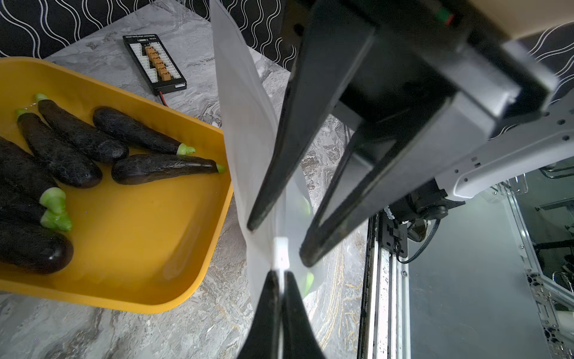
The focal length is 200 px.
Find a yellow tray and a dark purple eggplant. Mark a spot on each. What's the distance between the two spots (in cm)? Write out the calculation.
Yellow tray: at (144, 234), depth ≈ 29.7 cm
Dark purple eggplant: at (140, 168), depth ≈ 29.5 cm
Gap in the image plane ≈ 9.2 cm
Depth gap = 29.7 - 29.5 = 0.2 cm
Distance = sqrt(gap in the image plane^2 + depth gap^2) = sqrt(9.2^2 + 0.2^2) = 9.2 cm
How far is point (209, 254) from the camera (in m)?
0.254
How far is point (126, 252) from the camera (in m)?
0.281
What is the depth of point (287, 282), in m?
0.083
